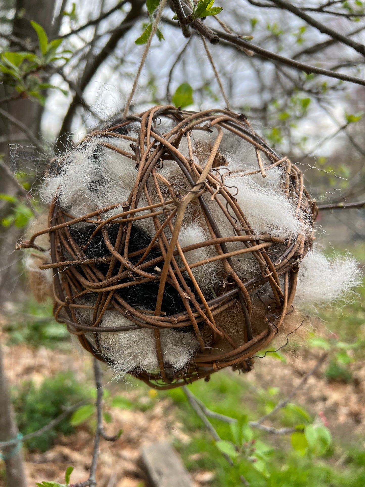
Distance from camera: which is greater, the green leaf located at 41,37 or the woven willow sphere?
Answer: The green leaf is more distant.
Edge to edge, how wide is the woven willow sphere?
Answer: Roughly 136 mm.
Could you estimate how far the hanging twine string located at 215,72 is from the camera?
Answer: Depth: 294 mm.
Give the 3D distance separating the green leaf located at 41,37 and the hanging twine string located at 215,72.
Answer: approx 170 mm
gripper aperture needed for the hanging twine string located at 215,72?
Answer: My estimate is 2 mm.
